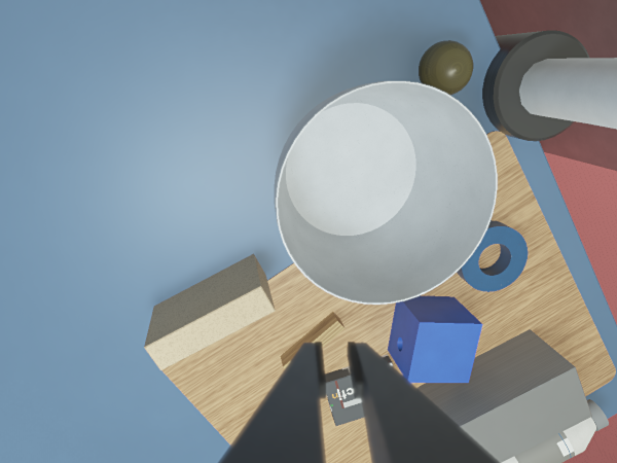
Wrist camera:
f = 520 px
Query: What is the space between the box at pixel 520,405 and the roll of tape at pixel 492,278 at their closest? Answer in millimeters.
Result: 72
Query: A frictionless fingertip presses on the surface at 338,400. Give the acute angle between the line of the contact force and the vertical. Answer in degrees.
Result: 0
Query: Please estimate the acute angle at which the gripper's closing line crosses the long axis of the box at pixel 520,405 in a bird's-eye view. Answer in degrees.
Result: 26
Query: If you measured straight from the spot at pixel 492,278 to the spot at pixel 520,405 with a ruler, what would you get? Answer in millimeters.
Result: 119
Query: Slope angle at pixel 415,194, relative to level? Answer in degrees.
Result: 71
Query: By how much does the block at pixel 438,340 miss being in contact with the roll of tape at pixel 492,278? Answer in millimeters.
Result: 19
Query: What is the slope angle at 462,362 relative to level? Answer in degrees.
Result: 0
